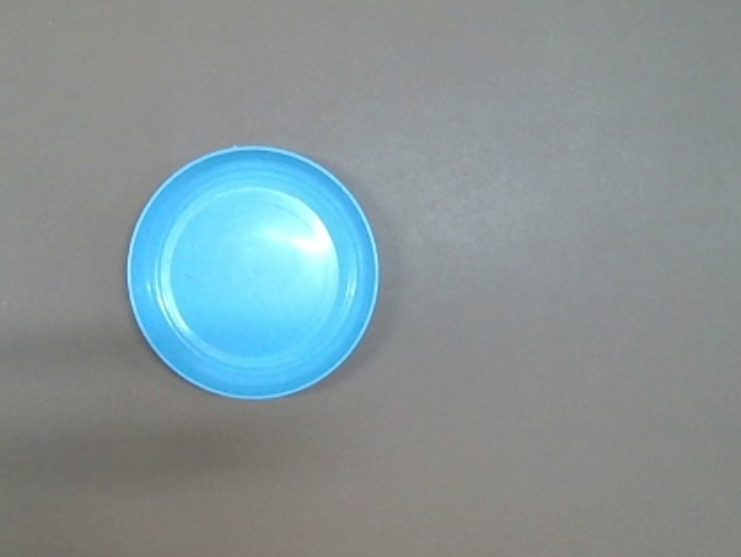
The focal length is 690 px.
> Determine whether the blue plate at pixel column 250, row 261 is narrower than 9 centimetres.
no
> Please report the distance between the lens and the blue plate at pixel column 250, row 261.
roughly 0.551 metres
